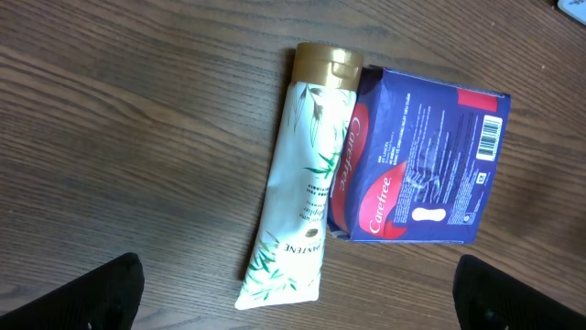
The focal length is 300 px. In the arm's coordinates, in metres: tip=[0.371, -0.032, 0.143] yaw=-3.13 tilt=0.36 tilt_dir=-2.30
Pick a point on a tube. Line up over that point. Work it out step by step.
Tube: pixel (284, 271)
Spot straight below the gripper: (246, 173)
Offset right in the picture: about 0.025 m
Offset up in the picture: about -0.071 m
Picture right, in the arm's axes = (cos(yaw), sin(yaw)) = (cos(-3.13), sin(-3.13)) = (-1.000, -0.012)
Picture up, in the arm's axes = (-sin(yaw), cos(yaw)) = (0.012, -1.000)
Move = offset right * picture right + offset up * picture up = 0.025 * (-1.000, -0.012) + (-0.071) * (0.012, -1.000) = (-0.026, 0.071) m
Goal = tip + move = (0.371, -0.032) + (-0.026, 0.071) = (0.345, 0.039) m
Distance to move = sqrt((-0.026)^2 + 0.071^2) = 0.076 m
Lined up already (within 0.02 m)? 0.076 >= 0.02, so no
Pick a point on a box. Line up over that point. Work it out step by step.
Box: pixel (409, 192)
Spot straight below the gripper: (246, 173)
Offset right in the picture: about 0.109 m
Offset up in the picture: about -0.005 m
Picture right, in the arm's axes = (cos(yaw), sin(yaw)) = (cos(-3.13), sin(-3.13)) = (-1.000, -0.012)
Picture up, in the arm's axes = (-sin(yaw), cos(yaw)) = (0.012, -1.000)
Move = offset right * picture right + offset up * picture up = 0.109 * (-1.000, -0.012) + (-0.005) * (0.012, -1.000) = (-0.109, 0.004) m
Goal = tip + move = (0.371, -0.032) + (-0.109, 0.004) = (0.262, -0.028) m
Distance to move = sqrt((-0.109)^2 + 0.004^2) = 0.109 m
Lined up already (within 0.02 m)? 0.109 >= 0.02, so no
